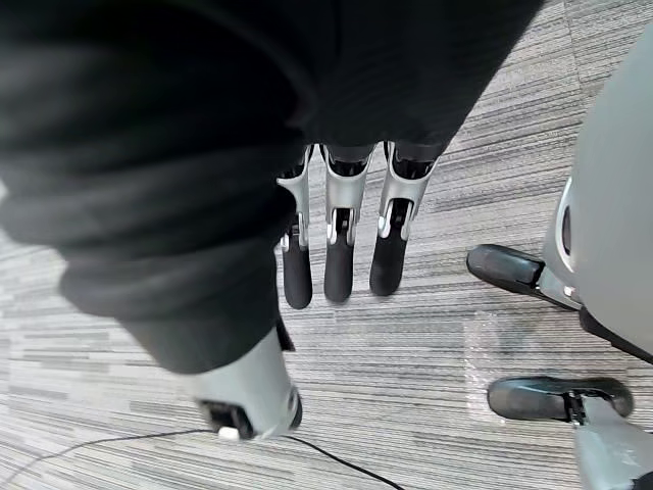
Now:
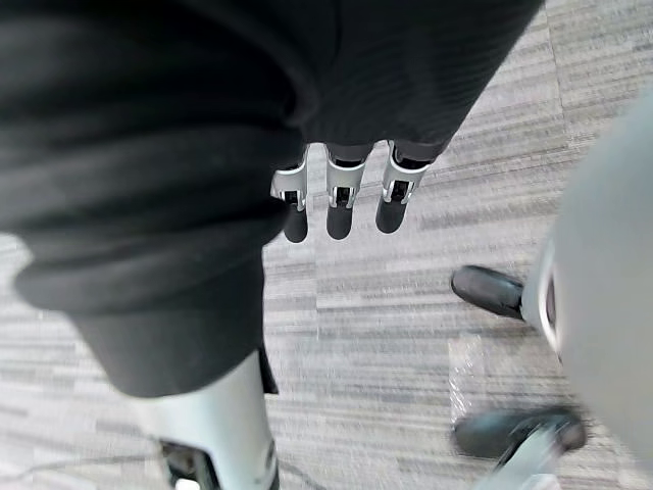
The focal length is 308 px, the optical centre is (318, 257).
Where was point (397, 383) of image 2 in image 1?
[412, 361]
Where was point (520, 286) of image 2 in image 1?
[537, 262]
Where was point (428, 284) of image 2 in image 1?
[442, 265]
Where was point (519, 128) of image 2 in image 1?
[535, 105]
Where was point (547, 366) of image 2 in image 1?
[563, 342]
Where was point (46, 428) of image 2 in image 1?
[84, 408]
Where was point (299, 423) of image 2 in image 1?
[318, 400]
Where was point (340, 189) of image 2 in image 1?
moved
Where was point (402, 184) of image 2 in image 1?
moved
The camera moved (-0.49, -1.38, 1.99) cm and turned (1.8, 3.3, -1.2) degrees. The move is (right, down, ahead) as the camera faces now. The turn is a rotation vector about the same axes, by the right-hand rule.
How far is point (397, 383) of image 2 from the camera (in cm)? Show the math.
Match in image 1: (412, 361)
Lens distortion: small
Corrected for the turn = (412, 361) rotated by (-1.8, -3.3, 1.2) degrees = (392, 372)
Disparity in y = 372 - 383 = -11 px
Pixels from centre = 372 - 257 = 115 px
Depth = (focal length * move down - pixels from centre * move ahead) / disparity = (308 * (-1.38) - 115 * 1.99) / (-11) = (-425.04 - 228.85) / (-11) = -653.89 / (-11) = 59.4 cm
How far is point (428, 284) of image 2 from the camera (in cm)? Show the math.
Match in image 1: (442, 265)
Lens distortion: small
Corrected for the turn = (442, 265) rotated by (-1.8, -3.3, 1.2) degrees = (422, 277)
Disparity in y = 277 - 284 = -7 px, too small to triangulate
Depth by eye ~ 59.9 cm
